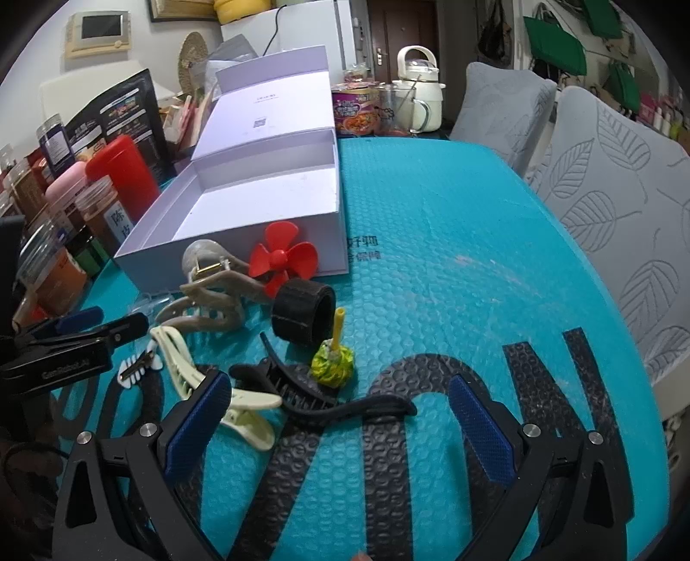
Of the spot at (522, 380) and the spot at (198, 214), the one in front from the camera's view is the spot at (522, 380).
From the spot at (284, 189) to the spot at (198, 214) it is 4.9 in.
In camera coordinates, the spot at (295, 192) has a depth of 12.2 in.
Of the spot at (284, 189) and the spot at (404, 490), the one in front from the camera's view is the spot at (404, 490).
